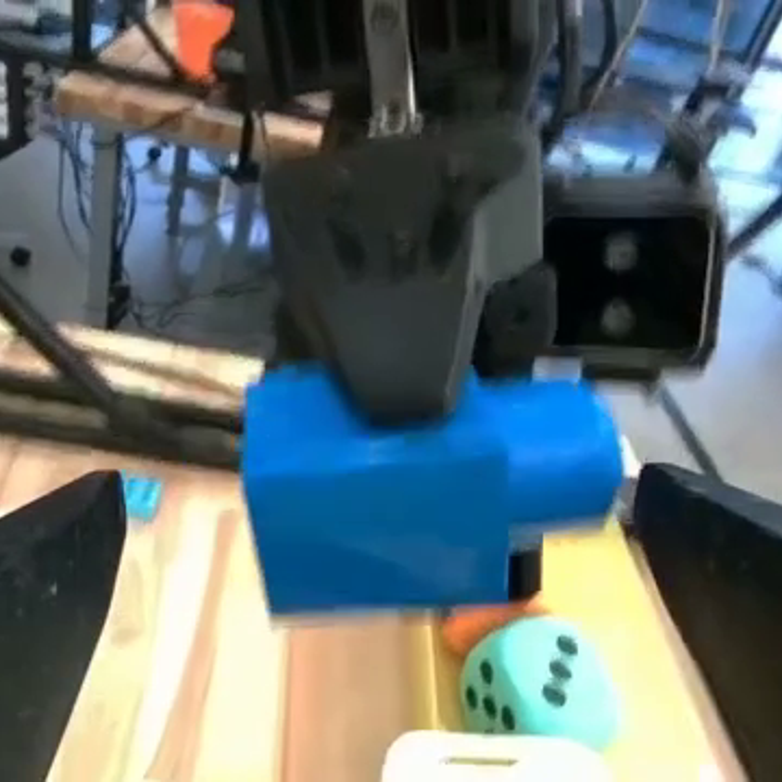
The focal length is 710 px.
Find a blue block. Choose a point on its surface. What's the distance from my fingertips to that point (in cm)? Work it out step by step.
Where the fingertips would meet: pixel (398, 507), depth ≈ 10.9 cm
Blue block: pixel (394, 511), depth ≈ 9.7 cm
Forward = object depth - fingertip depth = 9.7 - 10.9 = -1.2 cm
Right of the fingertips ≈ -0.2 cm
Down from the fingertips ≈ -0.1 cm
Distance = √(forward² + right² + down²) = √((-1.2)² + (-0.2)² + (-0.1)²) = 1.2 cm
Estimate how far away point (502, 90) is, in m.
0.156
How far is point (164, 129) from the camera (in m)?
1.485
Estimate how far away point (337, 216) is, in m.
0.143
